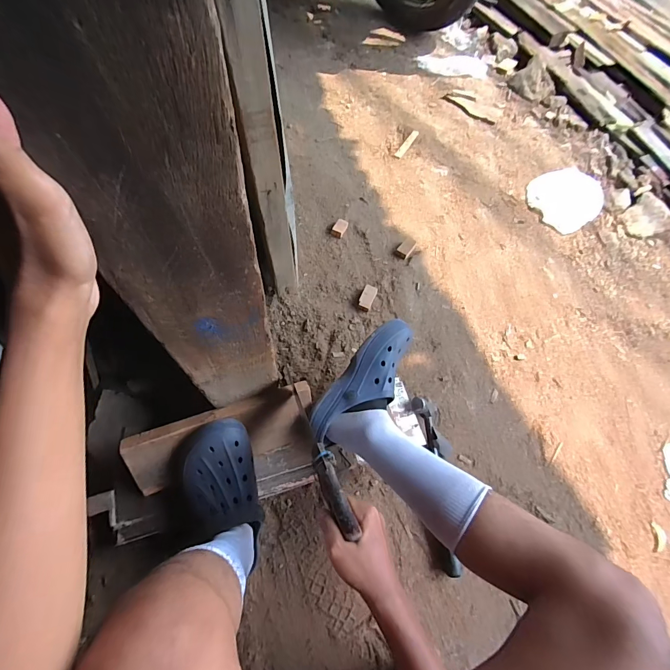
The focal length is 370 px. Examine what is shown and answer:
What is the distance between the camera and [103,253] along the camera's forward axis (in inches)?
9.74

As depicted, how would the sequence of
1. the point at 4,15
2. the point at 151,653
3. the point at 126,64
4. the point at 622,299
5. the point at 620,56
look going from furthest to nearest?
1. the point at 620,56
2. the point at 622,299
3. the point at 151,653
4. the point at 126,64
5. the point at 4,15

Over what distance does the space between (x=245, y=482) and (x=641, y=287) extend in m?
1.159

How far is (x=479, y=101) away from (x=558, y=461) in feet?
3.908

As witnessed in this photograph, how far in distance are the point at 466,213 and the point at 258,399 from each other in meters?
0.832

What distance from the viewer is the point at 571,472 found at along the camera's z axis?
766 mm

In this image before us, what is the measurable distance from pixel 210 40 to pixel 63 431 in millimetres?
225

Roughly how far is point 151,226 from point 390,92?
135.0 centimetres

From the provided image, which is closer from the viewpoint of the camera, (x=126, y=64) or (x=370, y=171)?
(x=126, y=64)

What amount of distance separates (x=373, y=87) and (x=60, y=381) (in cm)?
145.7

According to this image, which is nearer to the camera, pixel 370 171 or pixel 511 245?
pixel 511 245

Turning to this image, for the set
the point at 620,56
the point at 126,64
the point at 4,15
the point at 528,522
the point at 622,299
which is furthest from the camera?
the point at 620,56

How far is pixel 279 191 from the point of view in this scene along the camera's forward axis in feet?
2.014

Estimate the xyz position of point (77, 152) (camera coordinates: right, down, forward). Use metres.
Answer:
(-0.129, -0.091, 0.185)

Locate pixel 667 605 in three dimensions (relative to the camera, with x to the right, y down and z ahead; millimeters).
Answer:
(609, 495, 679)

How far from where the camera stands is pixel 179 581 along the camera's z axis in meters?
0.253

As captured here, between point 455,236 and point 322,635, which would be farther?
point 455,236

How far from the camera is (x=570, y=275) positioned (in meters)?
1.012

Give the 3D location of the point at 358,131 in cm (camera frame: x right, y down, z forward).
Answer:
(7.8, -66.6, 121.5)

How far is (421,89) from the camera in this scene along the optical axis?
4.293 ft

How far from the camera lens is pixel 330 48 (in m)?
1.399

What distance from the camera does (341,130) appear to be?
1213mm

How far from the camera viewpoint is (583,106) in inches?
50.95
